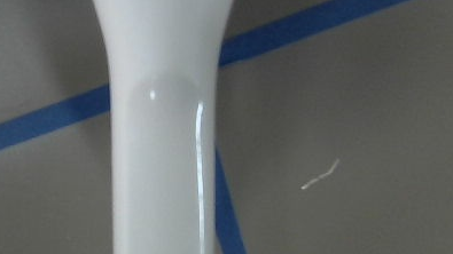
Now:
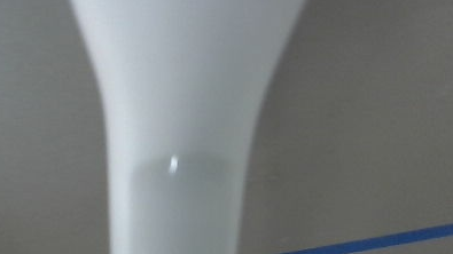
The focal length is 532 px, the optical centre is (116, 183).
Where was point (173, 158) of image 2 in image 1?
moved
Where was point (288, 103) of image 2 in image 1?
out of view
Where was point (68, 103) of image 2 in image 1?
out of view
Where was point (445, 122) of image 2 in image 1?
out of view
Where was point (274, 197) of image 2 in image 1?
out of view
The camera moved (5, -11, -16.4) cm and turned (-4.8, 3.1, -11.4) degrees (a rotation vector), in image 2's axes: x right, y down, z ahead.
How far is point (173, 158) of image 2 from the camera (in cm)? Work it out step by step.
In image 1: it moved, so can't triangulate
Depth ≈ 11.5 cm
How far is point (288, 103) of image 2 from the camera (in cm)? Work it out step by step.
In image 1: out of view, so can't triangulate
Depth ≈ 27.3 cm
